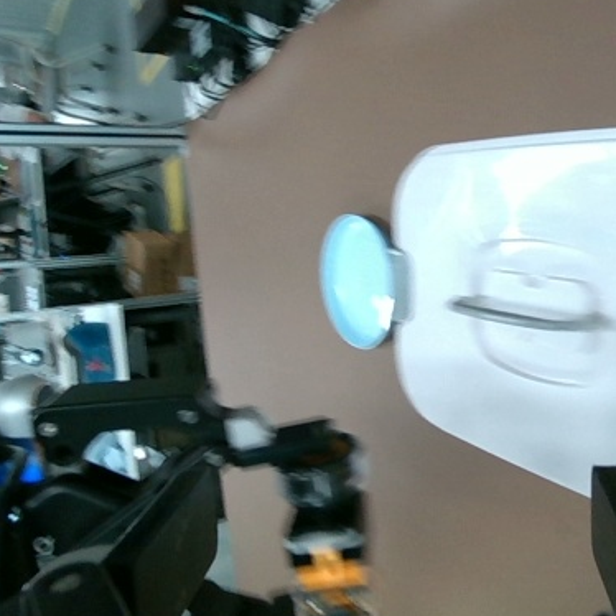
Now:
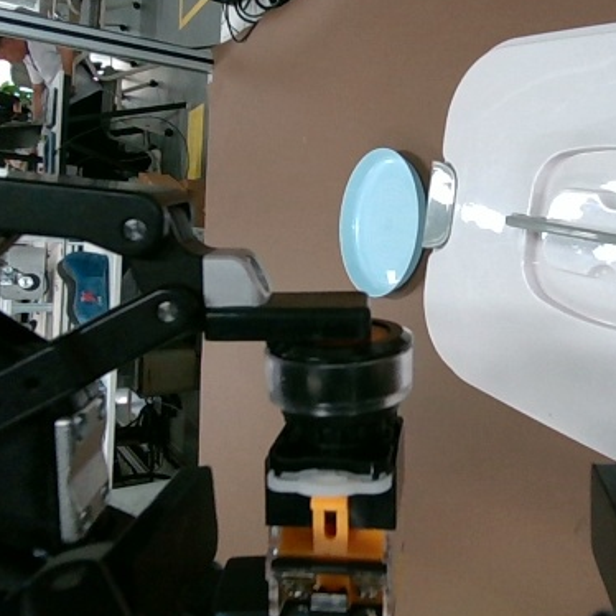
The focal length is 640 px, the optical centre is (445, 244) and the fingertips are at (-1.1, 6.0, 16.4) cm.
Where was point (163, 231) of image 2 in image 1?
[200, 412]
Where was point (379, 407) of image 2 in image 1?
[344, 490]
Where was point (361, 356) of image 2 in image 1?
[330, 463]
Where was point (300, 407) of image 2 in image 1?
[300, 499]
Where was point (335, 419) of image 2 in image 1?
[321, 502]
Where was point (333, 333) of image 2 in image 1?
[314, 453]
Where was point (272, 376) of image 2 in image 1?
[281, 483]
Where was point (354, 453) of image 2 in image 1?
[335, 519]
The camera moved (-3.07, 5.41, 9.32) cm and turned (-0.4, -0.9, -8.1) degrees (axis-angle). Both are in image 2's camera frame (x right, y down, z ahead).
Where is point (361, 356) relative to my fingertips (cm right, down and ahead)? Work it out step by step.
In image 1: (330, 463)
Lens distortion: small
Without the rotation = (330, 463) rotated by (0.4, 0.9, 8.1) degrees = (311, 440)
Shift in y = 440 - 356 = 84 px
Pixels from centre = 440 - 244 = 196 px
Depth = (focal length · move down - pixels from centre · move ahead) / shift = (640 · 5.41 - 196 · 9.32) / 84 = (3462.4 - 1826.72) / 84 = 1635.68 / 84 = 19.5 cm
Right of the camera = (x - centre x) · depth / focal length = (361 - 445) · 19.5 / 640 = -2.6 cm
Down from the camera = (y - centre y) · depth / focal length = (356 - 244) · 19.5 / 640 = 3.4 cm
From the fingertips = (right, down, depth) - fingertips = (-2.6, 3.4, 19.5) - (-1.1, 6.0, 16.4) = (-1.5, -2.6, 3.1) cm
Would the fingertips close on that exact spot? no
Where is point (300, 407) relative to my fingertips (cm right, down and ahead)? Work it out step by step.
In image 1: (300, 499)
Lens distortion: small
Without the rotation = (300, 499) rotated by (0.4, 0.9, 8.1) degrees = (277, 471)
Shift in y = 471 - 407 = 64 px
Pixels from centre = 471 - 244 = 227 px
Depth = (focal length · move down - pixels from centre · move ahead) / shift = (640 · 5.41 - 227 · 9.32) / 64 = (3462.4 - 2115.64) / 64 = 1346.76 / 64 = 21.0 cm
Right of the camera = (x - centre x) · depth / focal length = (300 - 445) · 21.0 / 640 = -4.8 cm
Down from the camera = (y - centre y) · depth / focal length = (407 - 244) · 21.0 / 640 = 5.3 cm
From the fingertips = (right, down, depth) - fingertips = (-4.8, 5.3, 21.0) - (-1.1, 6.0, 16.4) = (-3.7, -0.7, 4.6) cm
Would the fingertips close on that exact spot? no
